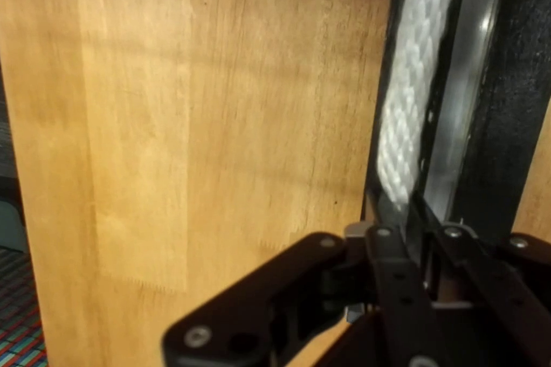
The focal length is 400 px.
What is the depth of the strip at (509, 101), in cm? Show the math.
Real size ≈ 2.6 cm
Endpoints: (480, 93), (545, 111)
Size in pixels = √((545 − 480)² + (111 − 93)²) = 67 px
Distance from the camera = focal length × real size / size in pixels = 400 × 2.6 / 67 = 15.5 cm
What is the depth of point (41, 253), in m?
0.328
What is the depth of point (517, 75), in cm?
15.6
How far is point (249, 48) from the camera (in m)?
0.231
